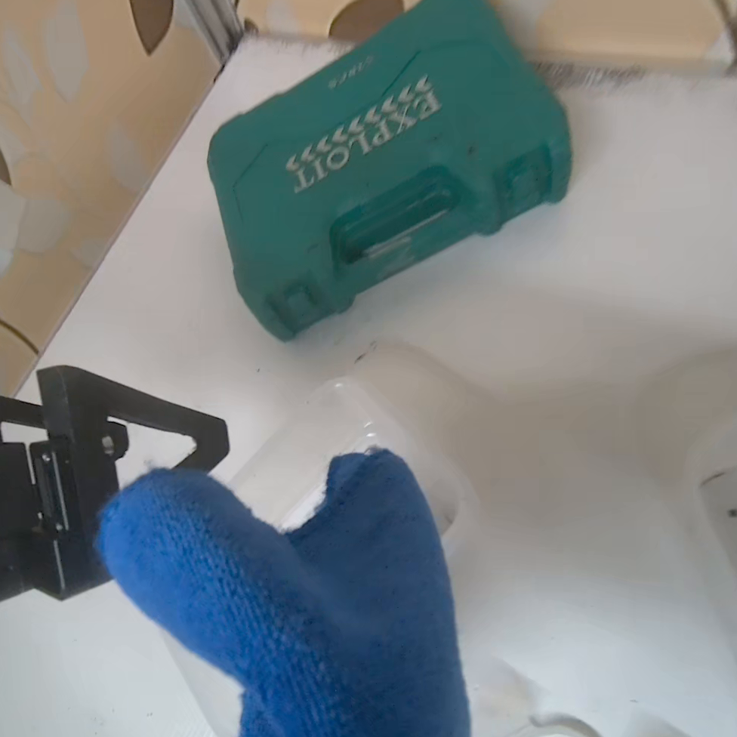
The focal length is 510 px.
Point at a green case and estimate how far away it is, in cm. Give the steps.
Location: (390, 190)
Opposite edges: (225, 236), (539, 75)
Apparent size = sqrt((539 - 225)^2 + (236 - 75)^2) = 353 px
Real size: about 24.0 cm
Depth = focal length * real size / apparent size = 510 * 24.0 / 353 = 34.7 cm
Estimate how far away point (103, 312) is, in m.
0.489
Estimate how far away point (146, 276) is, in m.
0.486
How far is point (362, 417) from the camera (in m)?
0.359
